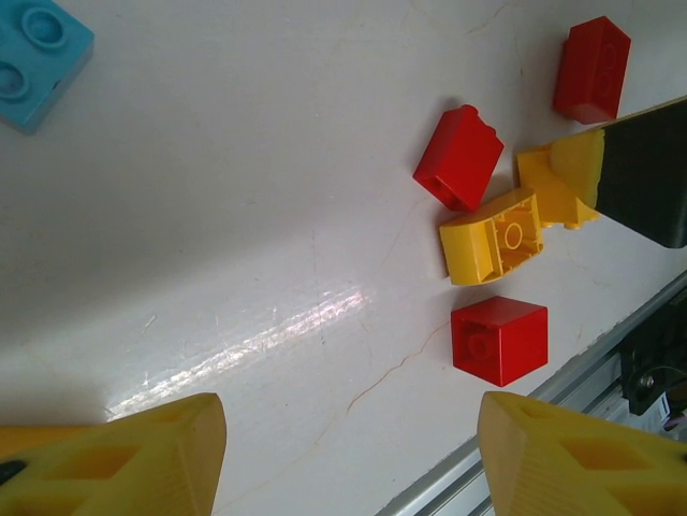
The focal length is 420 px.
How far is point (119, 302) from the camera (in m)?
0.139
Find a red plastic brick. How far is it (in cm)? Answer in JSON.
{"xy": [499, 333], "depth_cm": 19.9}
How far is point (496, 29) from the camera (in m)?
0.217
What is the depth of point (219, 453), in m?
0.092
